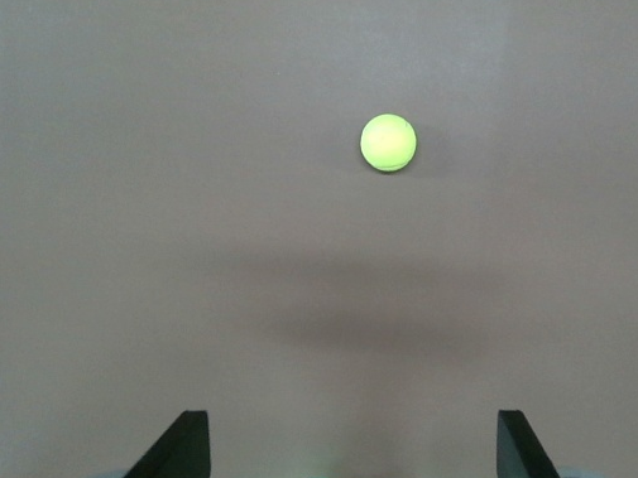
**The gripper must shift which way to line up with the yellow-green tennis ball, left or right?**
Right

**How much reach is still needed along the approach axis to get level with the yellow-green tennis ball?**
41 cm

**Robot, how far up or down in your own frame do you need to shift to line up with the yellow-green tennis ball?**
13 cm up

